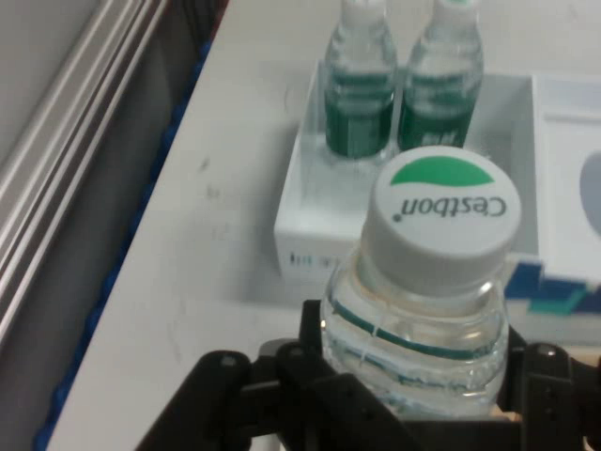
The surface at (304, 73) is 0.00 meters above the table.
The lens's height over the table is 0.44 meters.
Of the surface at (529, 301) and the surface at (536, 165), the surface at (536, 165) is higher.
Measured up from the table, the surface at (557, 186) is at 0.07 meters.
